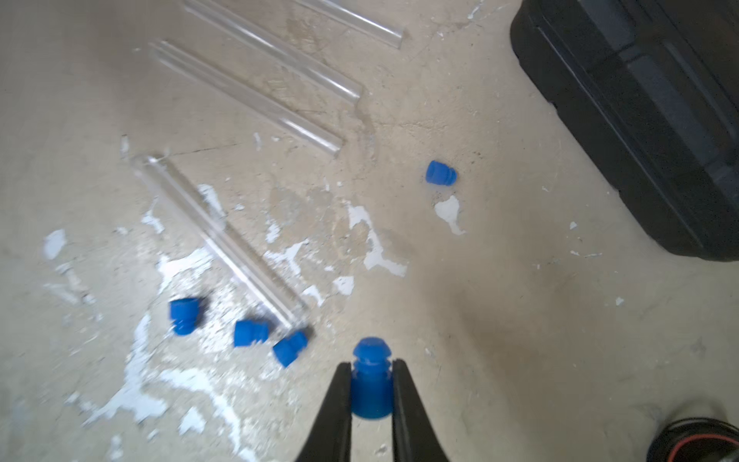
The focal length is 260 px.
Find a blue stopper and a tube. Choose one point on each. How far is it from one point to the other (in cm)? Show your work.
Blue stopper: pixel (370, 374), depth ≈ 8.5 cm
Tube: pixel (175, 58), depth ≈ 19.1 cm
Offset across the image ≈ 21.7 cm
Depth offset = 19.1 - 8.5 = 10.6 cm
Distance = √(offset across the image² + depth offset²) = √(21.7² + 10.6²) = 24.2 cm
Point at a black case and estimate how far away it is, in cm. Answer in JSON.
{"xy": [632, 66], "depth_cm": 16.8}
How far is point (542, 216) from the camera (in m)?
0.22
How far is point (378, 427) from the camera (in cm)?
18.4
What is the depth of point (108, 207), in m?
0.18
